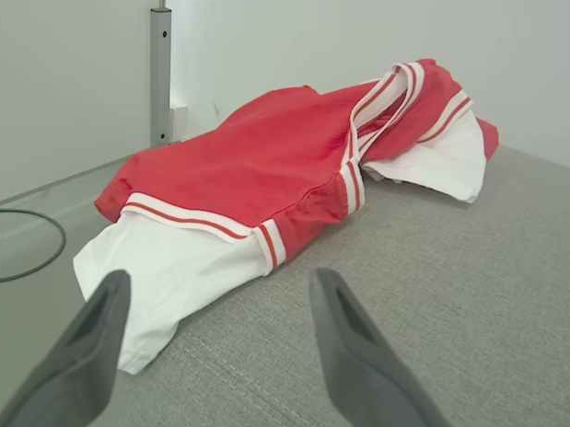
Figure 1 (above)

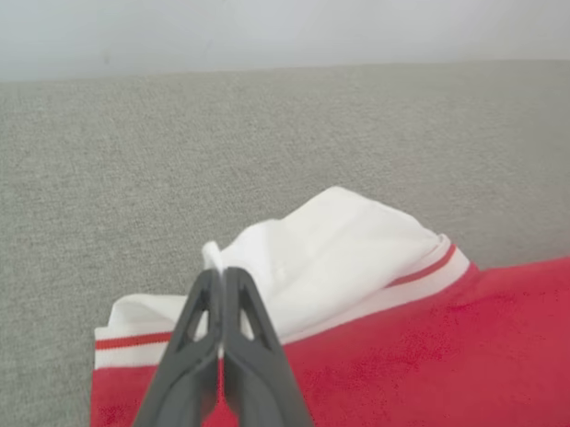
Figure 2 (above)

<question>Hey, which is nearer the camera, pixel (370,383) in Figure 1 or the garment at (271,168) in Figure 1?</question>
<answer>pixel (370,383) in Figure 1</answer>
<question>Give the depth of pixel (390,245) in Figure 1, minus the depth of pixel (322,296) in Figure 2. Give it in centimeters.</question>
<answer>13.6</answer>
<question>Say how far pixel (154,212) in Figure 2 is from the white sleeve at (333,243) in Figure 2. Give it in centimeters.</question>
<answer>8.9</answer>
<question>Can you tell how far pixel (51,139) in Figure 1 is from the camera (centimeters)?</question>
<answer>77.5</answer>
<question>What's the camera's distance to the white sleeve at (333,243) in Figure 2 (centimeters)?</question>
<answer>20.9</answer>
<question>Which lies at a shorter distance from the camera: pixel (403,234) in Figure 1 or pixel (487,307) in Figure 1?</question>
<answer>pixel (487,307) in Figure 1</answer>
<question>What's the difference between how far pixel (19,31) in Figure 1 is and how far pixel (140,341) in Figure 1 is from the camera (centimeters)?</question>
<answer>42.0</answer>
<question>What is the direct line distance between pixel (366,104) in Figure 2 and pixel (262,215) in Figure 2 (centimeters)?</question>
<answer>16.6</answer>
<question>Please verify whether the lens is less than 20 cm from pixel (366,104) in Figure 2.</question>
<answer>nope</answer>
